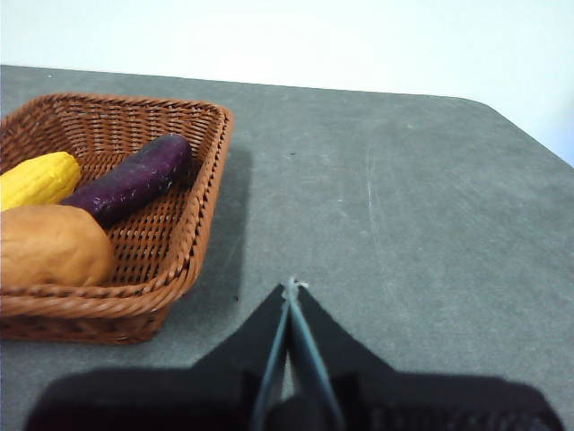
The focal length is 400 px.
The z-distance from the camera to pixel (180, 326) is 27 cm.
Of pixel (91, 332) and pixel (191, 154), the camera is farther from pixel (191, 154).
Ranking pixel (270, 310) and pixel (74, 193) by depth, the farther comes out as pixel (74, 193).
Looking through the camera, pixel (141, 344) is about 25 cm away.
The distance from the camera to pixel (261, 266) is 32 cm.
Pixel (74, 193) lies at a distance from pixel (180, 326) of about 13 cm.
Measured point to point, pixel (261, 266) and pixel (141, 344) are 10 cm apart.
